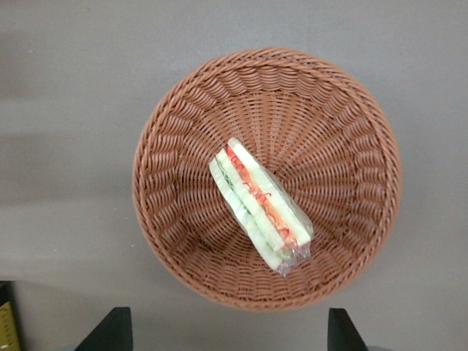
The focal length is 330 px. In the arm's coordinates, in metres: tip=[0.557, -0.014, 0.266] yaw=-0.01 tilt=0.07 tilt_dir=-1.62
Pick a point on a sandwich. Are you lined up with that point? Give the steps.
Sandwich: at (259, 204)
Going straight down, the gripper lands at: (244, 219)
Offset right in the image: about 0.015 m
Offset up in the image: about 0.014 m
Image right, in the arm's axes = (cos(yaw), sin(yaw)) = (cos(-0.01), sin(-0.01)) = (1.000, -0.010)
Image up, in the arm's axes = (-sin(yaw), cos(yaw)) = (0.010, 1.000)
Move = offset right * image right + offset up * image up = 0.015 * (1.000, -0.010) + 0.014 * (0.010, 1.000) = (0.015, 0.014) m
Goal = tip + move = (0.557, -0.014) + (0.015, 0.014) = (0.572, 0.000) m
Distance to move = sqrt(0.015^2 + 0.014^2) = 0.021 m
Lined up (within 0.02 m)? 0.021 >= 0.02, so no
